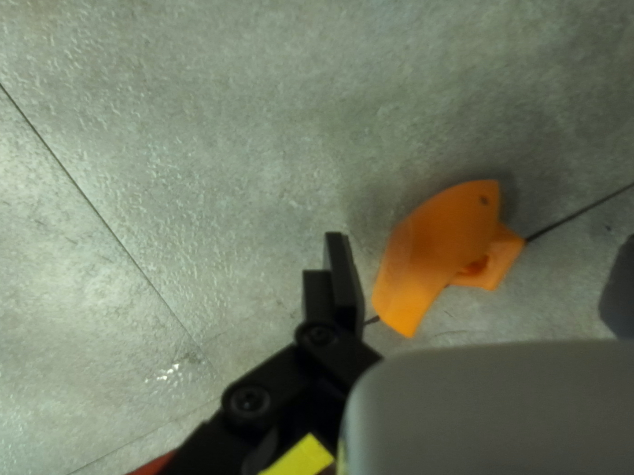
### What is the Euclidean distance between point column 36, row 268 and the curved orange block at pixel column 424, row 250?
It comes to 14.3 cm.

### Depth reading at the curved orange block at pixel column 424, row 250?
Roughly 15.5 cm.

### Distance of point column 217, row 53 from the lens?
Roughly 15.4 cm.

### What depth does the camera see point column 163, row 57 at?
It's 15.2 cm away.

### For this image, determine the depth of point column 580, row 225.
The depth is 18.5 cm.

### Quick one: depth of point column 504, row 234?
Its depth is about 16.4 cm.

### How far would I have to move to get from point column 504, row 234 to point column 20, row 233 in a straight line?
roughly 17.3 cm

